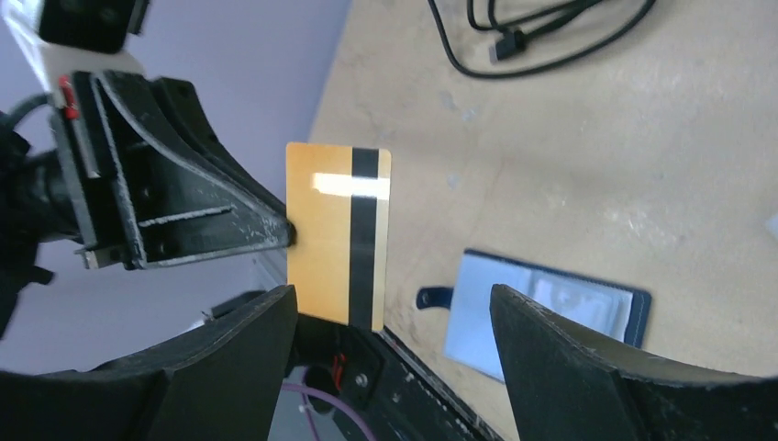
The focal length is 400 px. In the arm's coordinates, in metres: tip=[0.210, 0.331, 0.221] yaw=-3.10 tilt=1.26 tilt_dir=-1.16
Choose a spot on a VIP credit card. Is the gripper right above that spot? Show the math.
VIP credit card: pixel (338, 179)
Spot straight below the gripper: (612, 315)
Offset right in the picture ≈ -0.030 m
Offset up in the picture ≈ 0.055 m
Picture right, in the arm's axes = (cos(yaw), sin(yaw)) = (cos(-3.10), sin(-3.10)) = (-0.999, -0.042)
Picture up, in the arm's axes = (-sin(yaw), cos(yaw)) = (0.042, -0.999)
Move = offset right · picture right + offset up · picture up = -0.030 · (-0.999, -0.042) + 0.055 · (0.042, -0.999) = (0.032, -0.054) m
Target = tip + move = (0.210, 0.331) + (0.032, -0.054) = (0.242, 0.277) m
Distance to move = √(0.032² + (-0.054)²) = 0.063 m
Lined up (within 0.02 m)? 0.063 ≥ 0.02, so no
